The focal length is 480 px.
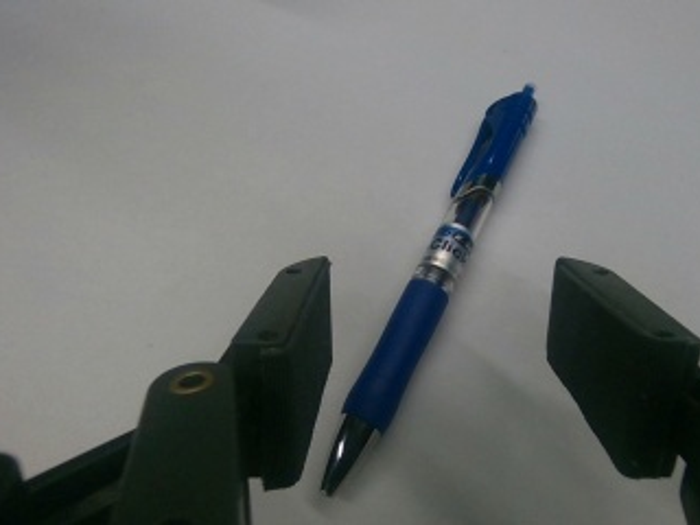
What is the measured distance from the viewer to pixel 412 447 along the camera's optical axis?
0.347 ft

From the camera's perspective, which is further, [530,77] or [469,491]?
[530,77]

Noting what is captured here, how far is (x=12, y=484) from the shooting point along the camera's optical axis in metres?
0.057

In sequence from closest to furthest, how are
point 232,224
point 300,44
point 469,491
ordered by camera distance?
point 469,491 < point 232,224 < point 300,44

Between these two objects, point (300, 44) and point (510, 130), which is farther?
point (300, 44)

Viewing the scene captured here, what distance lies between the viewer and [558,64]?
7.32 inches

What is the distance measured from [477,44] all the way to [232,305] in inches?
5.94

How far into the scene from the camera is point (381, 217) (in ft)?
0.486

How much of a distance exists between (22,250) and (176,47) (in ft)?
0.377

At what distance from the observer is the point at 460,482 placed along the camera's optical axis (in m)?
0.100

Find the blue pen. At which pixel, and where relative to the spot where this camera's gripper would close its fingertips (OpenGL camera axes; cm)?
(423,313), offset (0.0, -0.6, -0.6)

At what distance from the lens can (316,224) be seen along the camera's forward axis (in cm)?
15.0

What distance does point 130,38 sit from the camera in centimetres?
22.7

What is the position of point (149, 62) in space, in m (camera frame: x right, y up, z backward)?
(-0.086, 0.087, -0.213)

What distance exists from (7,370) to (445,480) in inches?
4.56

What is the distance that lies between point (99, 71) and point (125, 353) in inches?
5.61

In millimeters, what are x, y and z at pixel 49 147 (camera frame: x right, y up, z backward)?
(-111, 43, -185)

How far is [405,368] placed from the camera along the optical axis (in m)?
0.112
